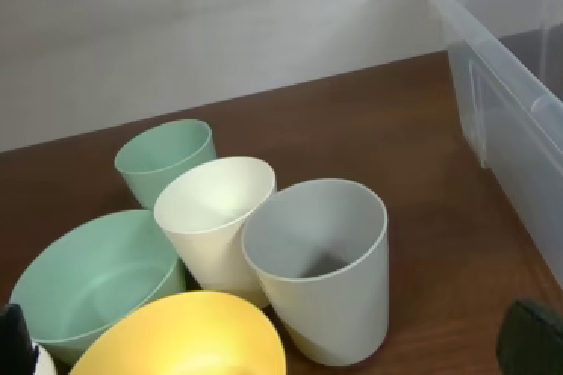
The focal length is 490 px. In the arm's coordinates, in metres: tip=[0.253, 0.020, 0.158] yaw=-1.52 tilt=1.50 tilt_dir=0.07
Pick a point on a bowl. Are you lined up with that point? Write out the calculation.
Bowl: pixel (183, 366)
Spot straight below the gripper: below the picture
Gap right in the picture ≈ -0.094 m
Gap up in the picture ≈ 0.122 m
Picture right, in the arm's axes = (cos(yaw), sin(yaw)) = (cos(-1.52), sin(-1.52)) = (0.051, -0.999)
Picture up, in the arm's axes = (-sin(yaw), cos(yaw)) = (0.999, 0.051)
Move = gap right * picture right + gap up * picture up = -0.094 * (0.051, -0.999) + 0.122 * (0.999, 0.051) = (0.117, 0.100) m
New position = tip + move = (0.253, 0.020) + (0.117, 0.100) = (0.370, 0.120) m
Length of the move = sqrt(0.117^2 + 0.100^2) = 0.154 m
Lined up (within 0.02 m)? 0.154 >= 0.02, so no
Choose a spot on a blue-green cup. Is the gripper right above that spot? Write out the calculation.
Blue-green cup: pixel (173, 147)
Spot straight below the gripper: below the picture
Gap right in the picture ≈ -0.109 m
Gap up in the picture ≈ 0.292 m
Picture right, in the arm's axes = (cos(yaw), sin(yaw)) = (cos(-1.52), sin(-1.52)) = (0.051, -0.999)
Picture up, in the arm's axes = (-sin(yaw), cos(yaw)) = (0.999, 0.051)
Move = gap right * picture right + gap up * picture up = -0.109 * (0.051, -0.999) + 0.292 * (0.999, 0.051) = (0.286, 0.124) m
New position = tip + move = (0.253, 0.020) + (0.286, 0.124) = (0.539, 0.144) m
Length of the move = sqrt(0.286^2 + 0.124^2) = 0.312 m
Lined up (within 0.02 m)? 0.312 >= 0.02, so no
